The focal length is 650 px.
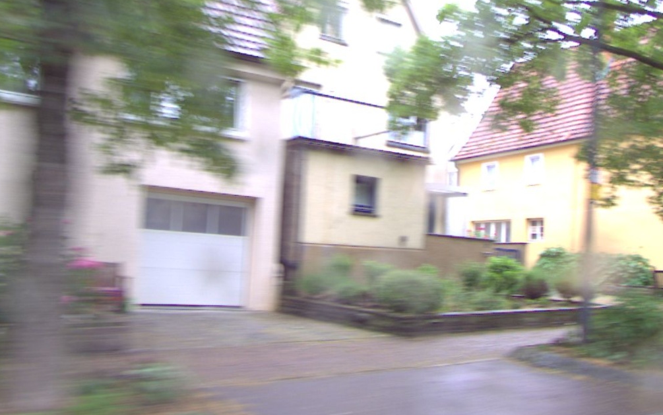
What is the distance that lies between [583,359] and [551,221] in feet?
64.4

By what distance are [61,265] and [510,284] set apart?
40.7 feet

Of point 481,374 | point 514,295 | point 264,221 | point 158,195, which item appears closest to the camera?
point 481,374

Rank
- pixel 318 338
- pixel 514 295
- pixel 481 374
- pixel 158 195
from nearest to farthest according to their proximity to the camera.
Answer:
pixel 481 374 → pixel 318 338 → pixel 158 195 → pixel 514 295

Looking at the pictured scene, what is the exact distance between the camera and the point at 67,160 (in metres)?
4.75

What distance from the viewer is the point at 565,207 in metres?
26.4

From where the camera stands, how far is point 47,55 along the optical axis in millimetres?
4443

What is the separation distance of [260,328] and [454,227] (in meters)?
11.7

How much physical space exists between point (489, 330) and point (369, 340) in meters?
2.57

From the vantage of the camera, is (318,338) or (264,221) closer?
(318,338)

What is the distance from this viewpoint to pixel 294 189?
46.4ft

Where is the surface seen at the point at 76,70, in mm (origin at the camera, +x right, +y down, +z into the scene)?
(-1956, -1006, 4897)

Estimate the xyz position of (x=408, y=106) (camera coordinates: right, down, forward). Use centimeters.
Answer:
(143, -181, 1248)

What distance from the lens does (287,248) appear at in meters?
14.1

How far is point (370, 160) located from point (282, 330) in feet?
20.4

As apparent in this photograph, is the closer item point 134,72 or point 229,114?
point 134,72

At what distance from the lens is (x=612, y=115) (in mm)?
12928

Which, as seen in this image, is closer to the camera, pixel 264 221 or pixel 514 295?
pixel 264 221

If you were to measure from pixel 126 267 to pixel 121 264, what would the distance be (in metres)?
0.10

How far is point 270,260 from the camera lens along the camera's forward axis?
13.8 meters

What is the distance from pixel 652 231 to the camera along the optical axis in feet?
76.8

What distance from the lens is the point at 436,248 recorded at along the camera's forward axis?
641 inches

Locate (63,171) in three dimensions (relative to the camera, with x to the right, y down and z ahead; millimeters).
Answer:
(-2013, -260, 4752)
